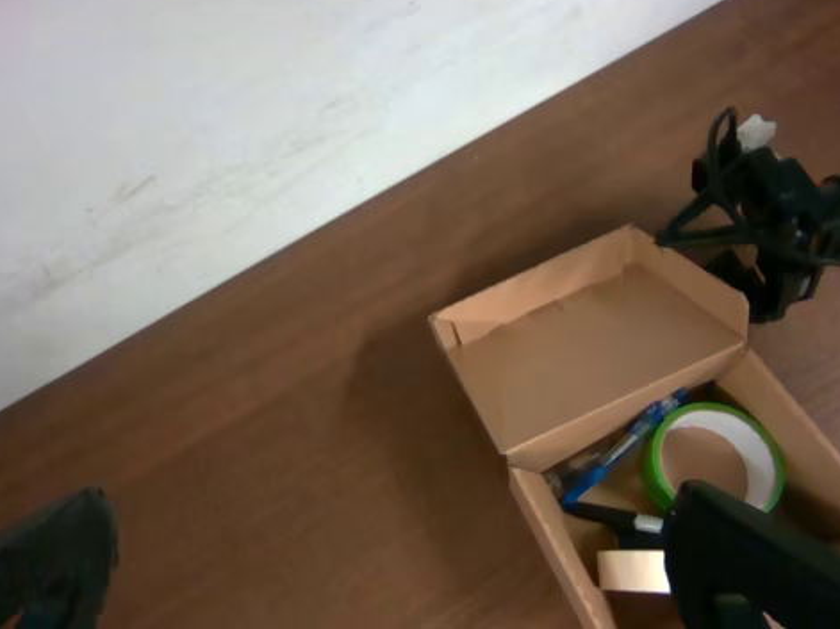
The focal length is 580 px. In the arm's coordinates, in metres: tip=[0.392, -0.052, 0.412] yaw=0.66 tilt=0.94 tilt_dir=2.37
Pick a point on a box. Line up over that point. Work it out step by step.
Box: pixel (609, 328)
Where the gripper would land: (491, 583)
Offset right in the picture ≈ 0.113 m
Offset up in the picture ≈ 0.195 m
Picture right, in the arm's axes = (cos(yaw), sin(yaw)) = (cos(0.66), sin(0.66)) = (0.790, 0.613)
Picture up, in the arm's axes = (-sin(yaw), cos(yaw)) = (-0.613, 0.790)
Move = offset right * picture right + offset up * picture up = 0.113 * (0.790, 0.613) + 0.195 * (-0.613, 0.790) = (-0.030, 0.223) m
Goal = tip + move = (0.392, -0.052) + (-0.030, 0.223) = (0.362, 0.171) m
Length of the move = sqrt((-0.030)^2 + 0.223^2) = 0.225 m
Lined up to begin with (within 0.02 m)? 0.225 >= 0.02, so no
